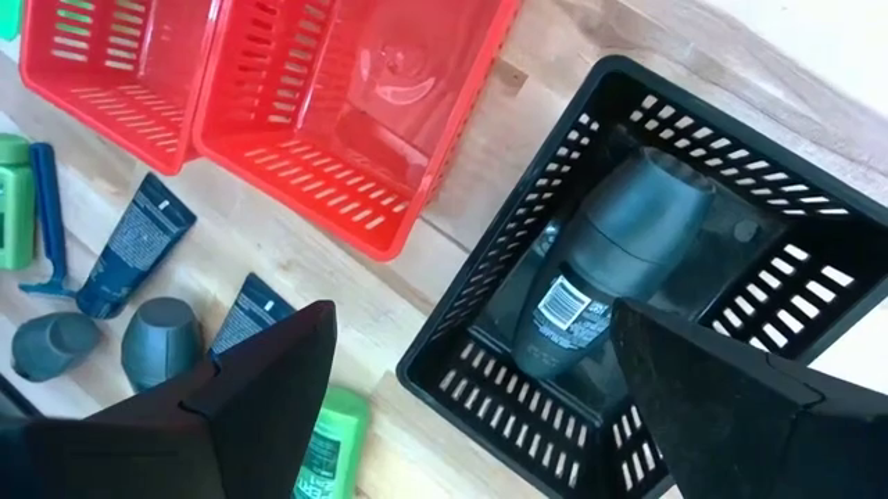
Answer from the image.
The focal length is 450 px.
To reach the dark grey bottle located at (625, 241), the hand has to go right.
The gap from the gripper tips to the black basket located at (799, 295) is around 12.4cm.
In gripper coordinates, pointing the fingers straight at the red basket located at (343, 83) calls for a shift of 6.2cm left and 5.3cm up.
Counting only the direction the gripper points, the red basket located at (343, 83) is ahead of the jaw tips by 15.4cm.
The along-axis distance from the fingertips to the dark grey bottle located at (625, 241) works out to 6.0cm.
